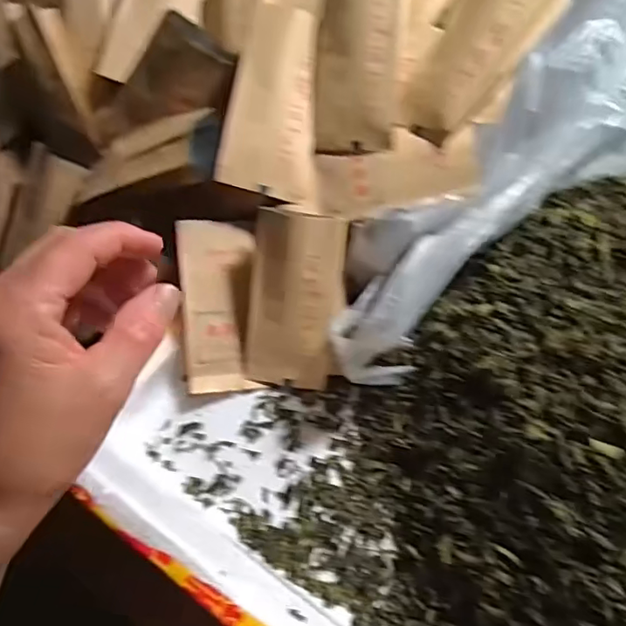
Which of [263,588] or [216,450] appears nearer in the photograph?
[263,588]

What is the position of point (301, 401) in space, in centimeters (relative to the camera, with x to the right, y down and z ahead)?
(-0.7, 5.9, 36.4)

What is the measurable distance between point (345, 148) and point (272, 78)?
0.197ft

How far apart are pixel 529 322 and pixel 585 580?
131 millimetres

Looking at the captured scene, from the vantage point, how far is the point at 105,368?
233 mm

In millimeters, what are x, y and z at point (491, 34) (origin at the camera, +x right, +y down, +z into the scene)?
(101, -157, 318)

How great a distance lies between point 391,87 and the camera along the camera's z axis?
1.108 ft

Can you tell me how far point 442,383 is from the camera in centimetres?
31.7

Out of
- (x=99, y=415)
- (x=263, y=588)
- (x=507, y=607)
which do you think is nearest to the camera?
(x=99, y=415)

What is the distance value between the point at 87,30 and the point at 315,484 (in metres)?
0.35

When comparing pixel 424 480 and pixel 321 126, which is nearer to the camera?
pixel 424 480

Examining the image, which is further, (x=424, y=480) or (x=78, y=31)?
(x=78, y=31)

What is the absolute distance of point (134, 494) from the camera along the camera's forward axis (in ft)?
1.07

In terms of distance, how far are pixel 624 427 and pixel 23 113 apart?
0.45 m

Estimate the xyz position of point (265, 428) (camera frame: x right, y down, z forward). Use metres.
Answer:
(-0.030, 0.075, 0.356)

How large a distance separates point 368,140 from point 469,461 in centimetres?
19.9

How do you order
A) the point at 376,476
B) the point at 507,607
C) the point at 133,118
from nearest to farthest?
the point at 507,607
the point at 376,476
the point at 133,118

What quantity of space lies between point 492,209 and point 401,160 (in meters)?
0.07

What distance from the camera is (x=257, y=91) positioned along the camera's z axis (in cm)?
34.7

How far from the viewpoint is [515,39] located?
1.044 ft

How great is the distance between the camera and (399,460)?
12.88 inches

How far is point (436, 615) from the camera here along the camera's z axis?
0.29m

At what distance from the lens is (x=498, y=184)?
0.30m
